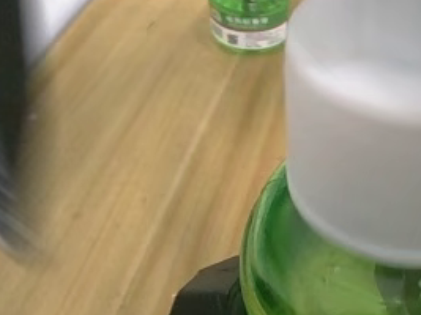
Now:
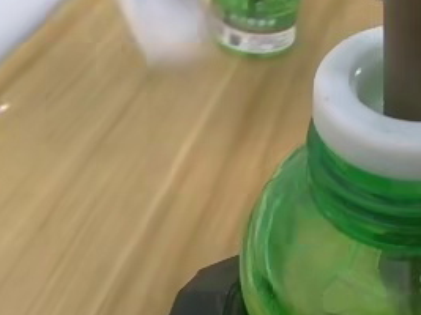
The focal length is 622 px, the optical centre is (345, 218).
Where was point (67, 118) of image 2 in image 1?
[87, 122]
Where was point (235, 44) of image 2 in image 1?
[233, 43]
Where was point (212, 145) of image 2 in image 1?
[218, 136]
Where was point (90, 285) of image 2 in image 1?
[122, 265]
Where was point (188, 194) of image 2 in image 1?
[200, 181]
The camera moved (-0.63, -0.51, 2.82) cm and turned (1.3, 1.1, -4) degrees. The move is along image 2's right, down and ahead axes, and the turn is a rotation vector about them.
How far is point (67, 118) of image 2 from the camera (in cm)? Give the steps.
Same point in image 1: (87, 122)
Lens distortion: small
Without the rotation = (87, 122) rotated by (-1.3, -1.1, 4) degrees = (81, 117)
Parallax in x = 81 - 67 = 14 px
Pixels from centre = 81 - 345 = -264 px
Depth = (focal length * move right - pixels from centre * move ahead) / parallax = (622 * (-0.63) - (-264) * 2.82) / 14 = (-391.86 - (-744.48)) / 14 = 352.62 / 14 = 25.2 cm
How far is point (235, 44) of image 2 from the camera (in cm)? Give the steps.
Same point in image 1: (233, 43)
Lens distortion: small
Without the rotation = (233, 43) rotated by (-1.3, -1.1, 4) degrees = (233, 50)
Parallax in y = 50 - 44 = 6 px, too small to triangulate
Depth by eye: about 29.0 cm
